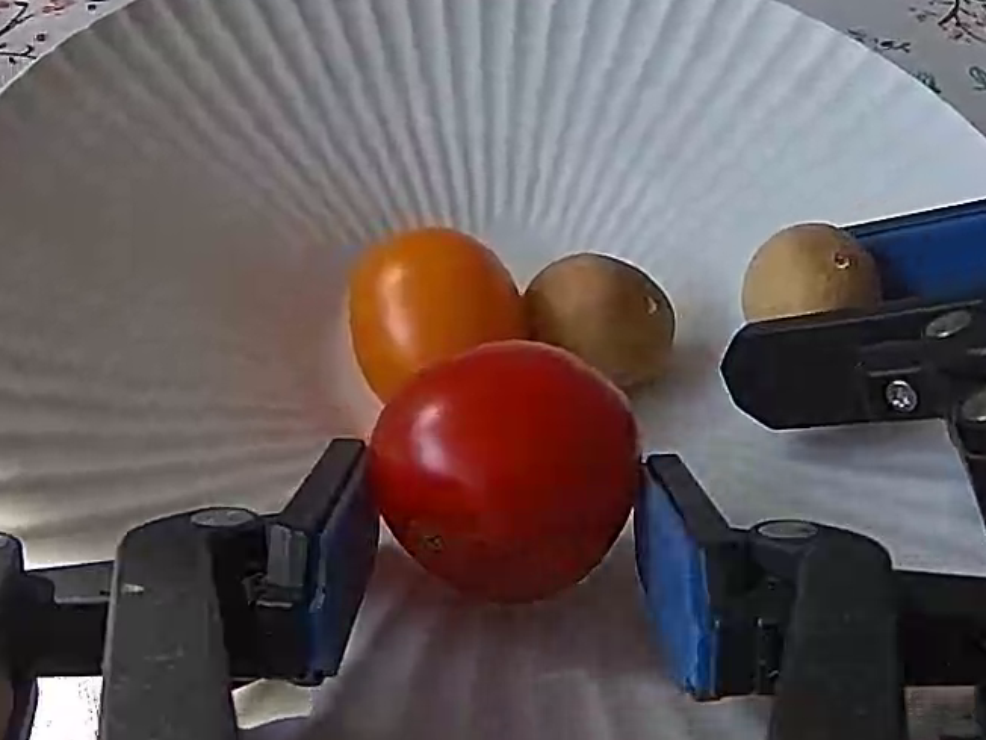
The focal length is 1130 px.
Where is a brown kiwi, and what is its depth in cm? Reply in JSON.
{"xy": [604, 320], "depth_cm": 19.4}
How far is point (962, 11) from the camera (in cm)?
36.1
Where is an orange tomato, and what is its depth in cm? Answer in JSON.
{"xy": [434, 309], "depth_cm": 18.5}
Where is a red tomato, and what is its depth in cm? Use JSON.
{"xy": [505, 471], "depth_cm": 13.4}
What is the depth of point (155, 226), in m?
0.20
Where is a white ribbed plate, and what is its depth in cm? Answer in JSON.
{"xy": [238, 120], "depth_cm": 22.5}
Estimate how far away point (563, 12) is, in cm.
25.9
